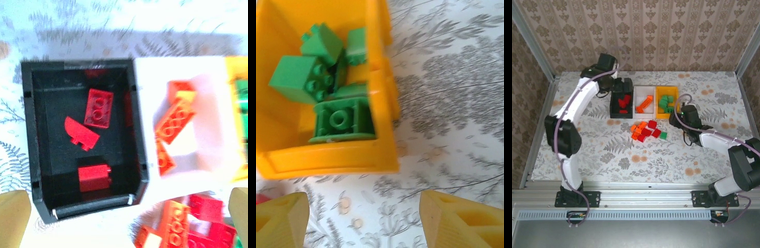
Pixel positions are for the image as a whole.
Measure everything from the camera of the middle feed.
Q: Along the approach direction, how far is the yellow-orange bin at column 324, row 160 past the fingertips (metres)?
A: 0.059 m.
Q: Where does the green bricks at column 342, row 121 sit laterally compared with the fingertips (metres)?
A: Left by 0.016 m.
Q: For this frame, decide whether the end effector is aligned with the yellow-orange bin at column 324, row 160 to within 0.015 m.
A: No.
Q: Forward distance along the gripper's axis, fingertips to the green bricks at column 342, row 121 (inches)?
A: 3.2 in.
